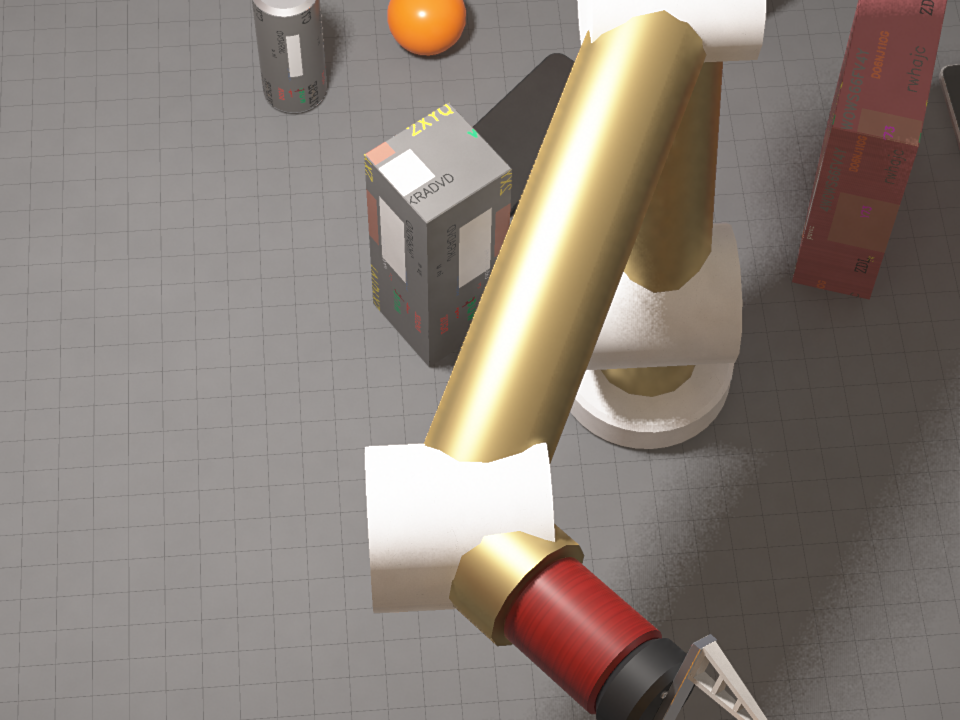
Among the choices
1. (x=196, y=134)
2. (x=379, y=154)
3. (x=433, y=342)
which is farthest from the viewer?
(x=196, y=134)

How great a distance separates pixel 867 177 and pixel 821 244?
10.0 cm

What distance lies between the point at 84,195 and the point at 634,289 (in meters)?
0.490

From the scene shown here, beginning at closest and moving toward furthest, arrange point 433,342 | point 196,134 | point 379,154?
point 379,154 → point 433,342 → point 196,134

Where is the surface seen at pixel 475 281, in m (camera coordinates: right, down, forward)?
(-0.003, -0.058, 1.628)

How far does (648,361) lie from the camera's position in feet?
5.147

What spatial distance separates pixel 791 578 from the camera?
5.261ft

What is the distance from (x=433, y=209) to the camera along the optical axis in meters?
1.516

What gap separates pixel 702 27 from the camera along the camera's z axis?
4.575ft

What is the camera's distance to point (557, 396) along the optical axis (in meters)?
1.344

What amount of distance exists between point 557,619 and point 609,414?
372 millimetres

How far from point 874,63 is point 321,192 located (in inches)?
18.14

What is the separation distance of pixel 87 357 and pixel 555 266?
49.1 centimetres

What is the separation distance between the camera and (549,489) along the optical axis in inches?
51.51

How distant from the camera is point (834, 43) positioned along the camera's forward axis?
6.060ft

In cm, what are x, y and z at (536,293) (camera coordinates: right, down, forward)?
(3.5, -4.1, 134.5)

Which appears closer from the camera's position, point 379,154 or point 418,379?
point 379,154

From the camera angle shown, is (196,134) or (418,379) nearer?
(418,379)

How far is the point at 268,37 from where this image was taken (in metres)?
1.720

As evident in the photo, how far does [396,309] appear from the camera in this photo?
5.492 ft

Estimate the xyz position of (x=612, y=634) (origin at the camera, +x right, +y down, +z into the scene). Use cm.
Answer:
(7.7, 15.9, 126.7)

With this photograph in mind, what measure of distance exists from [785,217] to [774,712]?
1.382ft
